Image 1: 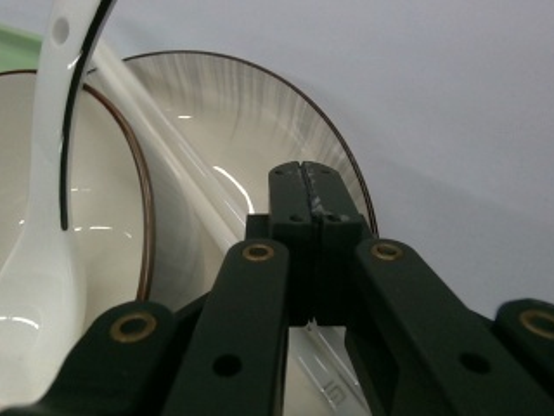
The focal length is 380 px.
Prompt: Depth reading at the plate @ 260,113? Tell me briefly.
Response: It's about 14.8 centimeters away.

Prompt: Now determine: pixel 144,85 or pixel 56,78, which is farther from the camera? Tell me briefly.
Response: It would be pixel 144,85.

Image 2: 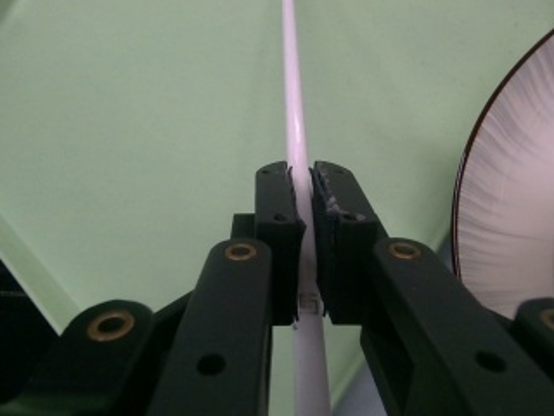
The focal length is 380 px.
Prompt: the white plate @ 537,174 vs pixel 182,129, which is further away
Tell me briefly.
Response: That's pixel 182,129.

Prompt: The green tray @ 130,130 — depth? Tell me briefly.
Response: About 22.0 centimeters.

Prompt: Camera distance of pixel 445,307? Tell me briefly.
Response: I'd say 6.0 centimeters.

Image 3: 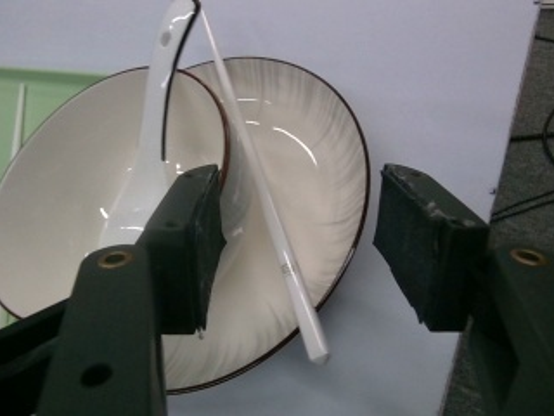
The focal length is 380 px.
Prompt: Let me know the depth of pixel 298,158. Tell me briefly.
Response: About 20.6 centimeters.

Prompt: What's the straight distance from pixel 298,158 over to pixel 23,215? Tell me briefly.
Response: 13.5 centimeters or so.

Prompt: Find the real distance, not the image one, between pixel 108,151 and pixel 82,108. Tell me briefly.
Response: Looks like 2.4 centimeters.

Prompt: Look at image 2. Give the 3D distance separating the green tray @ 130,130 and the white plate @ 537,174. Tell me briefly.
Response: approx 20.0 centimeters

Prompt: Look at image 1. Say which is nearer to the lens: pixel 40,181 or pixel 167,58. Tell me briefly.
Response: Pixel 40,181 is nearer the lens.

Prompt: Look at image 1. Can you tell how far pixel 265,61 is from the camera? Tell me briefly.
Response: The depth is 18.3 centimeters.

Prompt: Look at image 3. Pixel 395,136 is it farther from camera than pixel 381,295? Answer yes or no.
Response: Yes.

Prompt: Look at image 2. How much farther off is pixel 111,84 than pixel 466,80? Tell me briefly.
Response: The gap is 8.7 centimeters.

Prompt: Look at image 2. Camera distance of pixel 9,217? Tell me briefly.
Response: Estimated at 24.8 centimeters.

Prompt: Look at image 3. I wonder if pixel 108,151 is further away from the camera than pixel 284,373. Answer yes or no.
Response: Yes.

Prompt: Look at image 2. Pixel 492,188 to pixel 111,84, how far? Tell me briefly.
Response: roughly 22.1 centimeters

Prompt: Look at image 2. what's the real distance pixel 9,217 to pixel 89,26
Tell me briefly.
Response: Roughly 14.1 centimeters in a straight line.

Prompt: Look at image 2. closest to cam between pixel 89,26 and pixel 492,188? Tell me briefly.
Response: Pixel 492,188 is nearer.

